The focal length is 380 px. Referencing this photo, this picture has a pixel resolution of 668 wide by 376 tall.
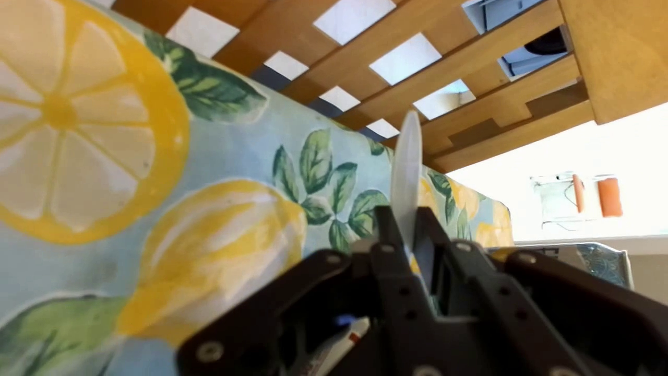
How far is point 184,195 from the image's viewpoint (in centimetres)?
14.2

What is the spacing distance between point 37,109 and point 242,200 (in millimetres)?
75

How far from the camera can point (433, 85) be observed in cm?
27.6

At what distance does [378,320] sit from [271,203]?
8.9cm

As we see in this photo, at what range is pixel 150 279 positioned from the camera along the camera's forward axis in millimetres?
127

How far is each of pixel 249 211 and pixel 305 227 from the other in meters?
0.036

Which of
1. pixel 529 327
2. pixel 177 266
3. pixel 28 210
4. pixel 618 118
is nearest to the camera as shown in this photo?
pixel 529 327

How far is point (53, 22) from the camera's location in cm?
11.8

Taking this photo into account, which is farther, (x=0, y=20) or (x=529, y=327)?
(x=0, y=20)

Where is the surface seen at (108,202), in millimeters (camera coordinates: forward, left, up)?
(121, 72, -4)

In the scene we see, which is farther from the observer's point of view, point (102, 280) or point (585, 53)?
point (585, 53)

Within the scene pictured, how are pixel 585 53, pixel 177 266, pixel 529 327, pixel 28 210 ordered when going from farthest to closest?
pixel 585 53 > pixel 177 266 > pixel 28 210 > pixel 529 327

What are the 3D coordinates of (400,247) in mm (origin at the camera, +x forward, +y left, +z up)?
(131, -22, -20)

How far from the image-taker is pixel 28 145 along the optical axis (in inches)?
4.24

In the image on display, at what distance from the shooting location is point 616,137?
11.516ft

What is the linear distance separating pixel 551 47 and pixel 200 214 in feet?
0.852

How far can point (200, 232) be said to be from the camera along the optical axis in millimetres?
144

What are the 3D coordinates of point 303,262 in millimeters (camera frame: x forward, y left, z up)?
(119, 10, -23)

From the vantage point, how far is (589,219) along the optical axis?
353.5cm

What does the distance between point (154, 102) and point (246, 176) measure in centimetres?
4.7

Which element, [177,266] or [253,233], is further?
[253,233]

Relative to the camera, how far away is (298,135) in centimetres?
19.8

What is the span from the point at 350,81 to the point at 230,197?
13.9 centimetres
